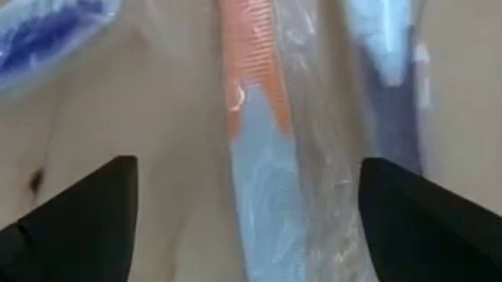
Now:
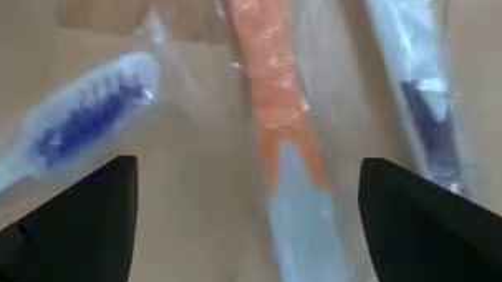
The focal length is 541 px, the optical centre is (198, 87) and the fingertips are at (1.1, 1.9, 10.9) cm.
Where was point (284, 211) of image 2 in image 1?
[246, 158]
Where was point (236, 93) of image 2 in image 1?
[203, 26]
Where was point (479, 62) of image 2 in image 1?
[452, 29]
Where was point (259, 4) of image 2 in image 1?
out of view
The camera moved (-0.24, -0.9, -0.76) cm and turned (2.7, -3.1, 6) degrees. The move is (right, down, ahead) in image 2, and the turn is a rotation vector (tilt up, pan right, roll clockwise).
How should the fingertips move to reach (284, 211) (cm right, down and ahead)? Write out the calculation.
Match in image 1: (246, 158)
Lens distortion: small
With the camera's turn undone = (246, 158) rotated by (-2.7, 3.1, -6) degrees = (285, 178)
Disparity in y = 178 - 211 = -33 px
Pixels from centre = 178 - 87 = 91 px
Depth = (focal length × move down - pixels from centre × move ahead) / disparity = (541 × (-0.9) - 91 × (-0.76)) / (-33) = (-486.9 - (-69.16)) / (-33) = -417.74 / (-33) = 12.7 cm
Right of the camera = (x - centre x) × depth / focal length = (284 - 198) × 12.7 / 541 = 2.0 cm
Down from the camera = (y - centre y) × depth / focal length = (211 - 87) × 12.7 / 541 = 2.9 cm
From the fingertips = (right, down, depth) - fingertips = (2.0, 2.9, 12.7) - (1.1, 1.9, 10.9) = (0.9, 1.0, 1.8) cm
Between the fingers? maybe
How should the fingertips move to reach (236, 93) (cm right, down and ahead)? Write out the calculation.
Match in image 1: (203, 26)
Lens distortion: small
With the camera's turn undone = (203, 26) rotated by (-2.7, 3.1, -6) degrees = (227, 50)
Disparity in y = 50 - 93 = -43 px
Pixels from centre = 50 - 87 = -37 px
Depth = (focal length × move down - pixels from centre × move ahead) / disparity = (541 × (-0.9) - (-37) × (-0.76)) / (-43) = (-486.9 - 28.12) / (-43) = -515.02 / (-43) = 12.0 cm
Right of the camera = (x - centre x) × depth / focal length = (236 - 198) × 12.0 / 541 = 0.8 cm
Down from the camera = (y - centre y) × depth / focal length = (93 - 87) × 12.0 / 541 = 0.1 cm
From the fingertips = (right, down, depth) - fingertips = (0.8, 0.1, 12.0) - (1.1, 1.9, 10.9) = (-0.3, -1.8, 1.1) cm
Between the fingers? no
